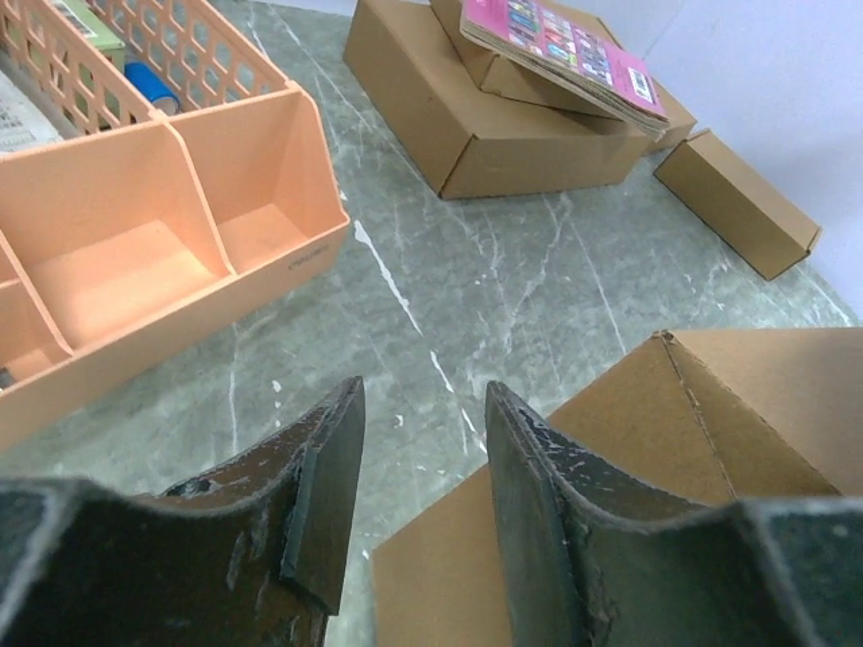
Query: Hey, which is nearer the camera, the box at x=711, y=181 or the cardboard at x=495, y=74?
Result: The cardboard
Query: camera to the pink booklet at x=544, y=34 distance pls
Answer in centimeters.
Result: About 45.0 cm
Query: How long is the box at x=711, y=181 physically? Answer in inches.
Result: About 7.0 in
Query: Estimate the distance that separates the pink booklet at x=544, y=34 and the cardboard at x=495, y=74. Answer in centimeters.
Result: About 7.2 cm
